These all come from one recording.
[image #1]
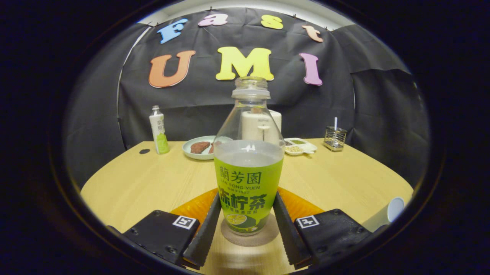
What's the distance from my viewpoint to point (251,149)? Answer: 0.087 meters.
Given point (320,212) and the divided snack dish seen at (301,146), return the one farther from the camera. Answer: The divided snack dish seen at (301,146).
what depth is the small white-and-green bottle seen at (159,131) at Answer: 0.376 meters.
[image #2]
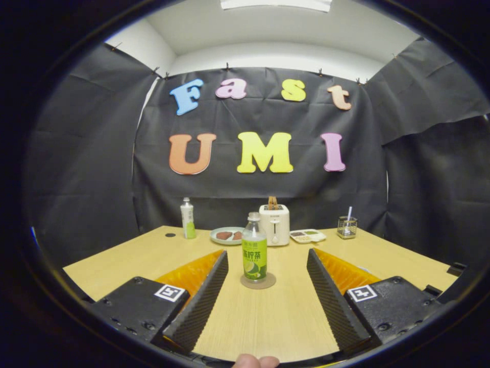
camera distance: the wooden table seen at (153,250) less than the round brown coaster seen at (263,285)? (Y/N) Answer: N.
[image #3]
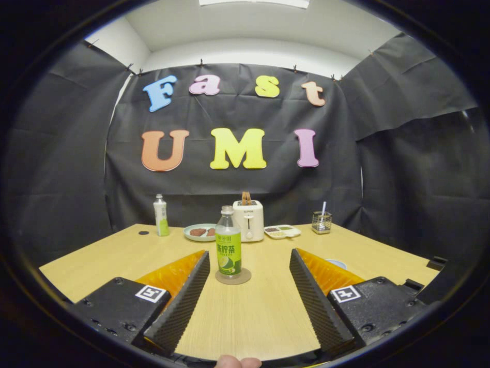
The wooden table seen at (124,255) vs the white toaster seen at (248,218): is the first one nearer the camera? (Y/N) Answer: Y.
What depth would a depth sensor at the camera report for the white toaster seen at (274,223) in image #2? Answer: 0.598 meters.
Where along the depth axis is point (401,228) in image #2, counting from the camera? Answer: 0.664 meters.
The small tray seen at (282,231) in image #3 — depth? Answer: 0.699 meters.
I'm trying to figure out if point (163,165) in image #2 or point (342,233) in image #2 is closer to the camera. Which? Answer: Point (342,233) in image #2.
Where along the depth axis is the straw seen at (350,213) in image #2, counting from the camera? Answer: 0.655 meters.
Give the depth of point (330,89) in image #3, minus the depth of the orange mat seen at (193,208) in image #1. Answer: 0.958 meters.
